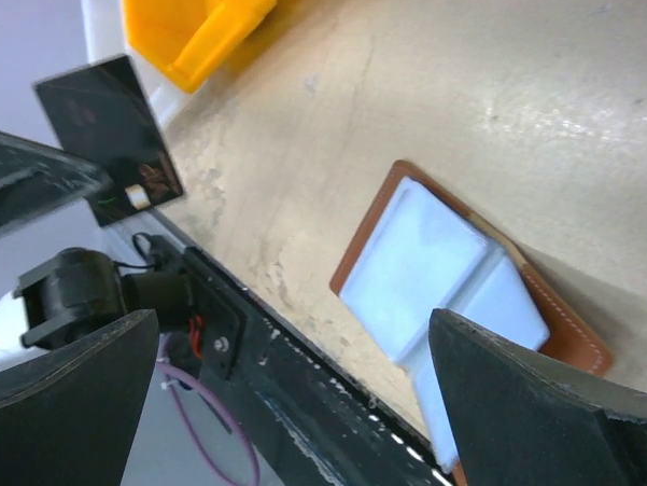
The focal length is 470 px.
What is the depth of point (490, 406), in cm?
10.1
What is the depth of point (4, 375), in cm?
8.7
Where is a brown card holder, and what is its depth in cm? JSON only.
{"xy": [574, 344], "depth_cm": 20.4}
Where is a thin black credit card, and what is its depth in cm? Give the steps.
Position in the image: (92, 98)
Edge pixels: (80, 68), (139, 211)
Apparent size = sqrt((139 - 80)^2 + (211 - 68)^2) = 155 px
Physical size ≈ 8.1 cm
Distance = focal length * physical size / apparent size = 470 * 8.1 / 155 = 24.6 cm
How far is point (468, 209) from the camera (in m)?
0.250
